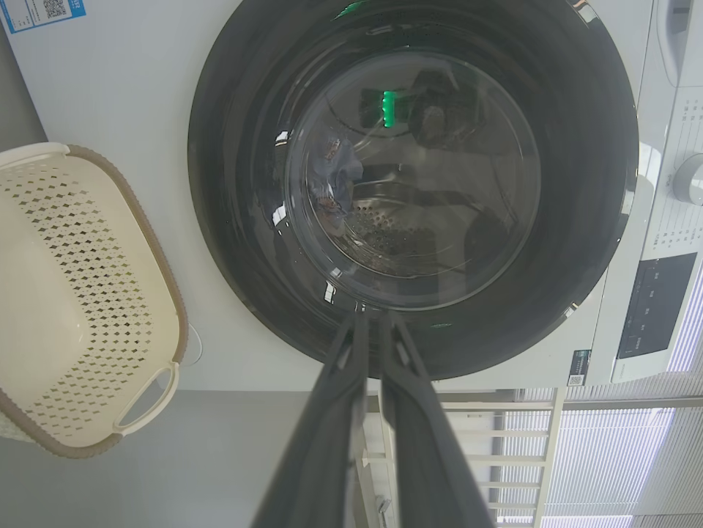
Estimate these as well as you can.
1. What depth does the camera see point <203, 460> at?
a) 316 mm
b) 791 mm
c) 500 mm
b) 791 mm
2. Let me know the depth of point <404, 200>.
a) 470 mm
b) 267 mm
a) 470 mm
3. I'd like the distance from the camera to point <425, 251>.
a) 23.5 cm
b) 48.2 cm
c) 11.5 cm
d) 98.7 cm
b) 48.2 cm
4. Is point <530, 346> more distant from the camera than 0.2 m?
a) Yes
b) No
a) Yes
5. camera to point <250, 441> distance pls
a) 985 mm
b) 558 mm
a) 985 mm
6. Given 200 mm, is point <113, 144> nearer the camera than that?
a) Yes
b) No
b) No
